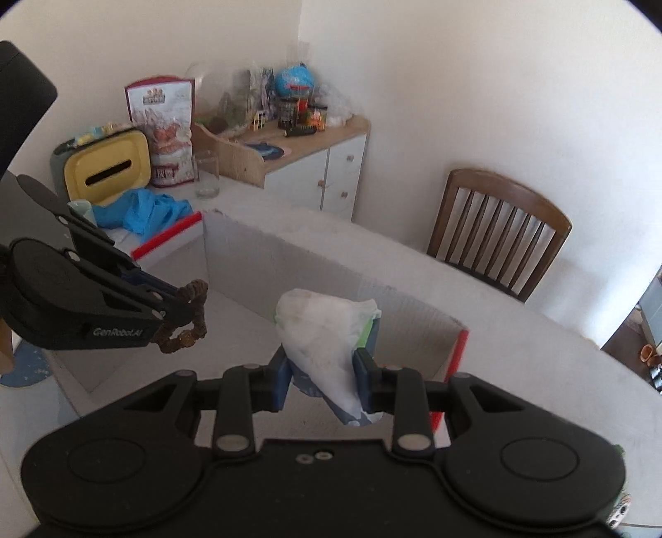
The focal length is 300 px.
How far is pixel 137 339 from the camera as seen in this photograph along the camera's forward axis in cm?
12.7

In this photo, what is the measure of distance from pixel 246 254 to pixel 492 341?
31.2 centimetres

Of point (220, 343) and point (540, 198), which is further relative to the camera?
point (540, 198)

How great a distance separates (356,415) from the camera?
122 mm

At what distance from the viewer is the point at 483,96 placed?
0.741m

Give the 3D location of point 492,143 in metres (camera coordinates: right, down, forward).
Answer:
(0.545, -0.447, 0.813)

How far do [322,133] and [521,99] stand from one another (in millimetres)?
648

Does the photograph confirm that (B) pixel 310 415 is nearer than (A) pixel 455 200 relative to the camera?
Yes

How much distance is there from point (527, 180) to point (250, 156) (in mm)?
856

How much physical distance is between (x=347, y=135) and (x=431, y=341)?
81.8cm

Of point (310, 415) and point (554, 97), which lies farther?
point (554, 97)

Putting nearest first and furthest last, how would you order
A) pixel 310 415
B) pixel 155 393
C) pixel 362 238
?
pixel 155 393 → pixel 310 415 → pixel 362 238

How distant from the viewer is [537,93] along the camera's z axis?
2.085 feet

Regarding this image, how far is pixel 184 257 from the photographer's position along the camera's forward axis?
29.8cm

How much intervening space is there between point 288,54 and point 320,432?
1183 millimetres

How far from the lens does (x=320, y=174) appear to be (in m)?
0.819

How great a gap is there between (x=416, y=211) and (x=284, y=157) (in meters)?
0.616

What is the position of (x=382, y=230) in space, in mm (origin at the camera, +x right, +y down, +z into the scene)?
(233, -207, 1205)

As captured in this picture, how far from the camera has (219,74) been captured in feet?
2.081

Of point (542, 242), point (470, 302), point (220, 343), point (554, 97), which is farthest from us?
point (542, 242)

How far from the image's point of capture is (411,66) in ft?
2.611

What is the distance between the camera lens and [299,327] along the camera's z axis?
0.132 m

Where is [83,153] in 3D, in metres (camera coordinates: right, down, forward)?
(-0.397, -0.214, 0.362)
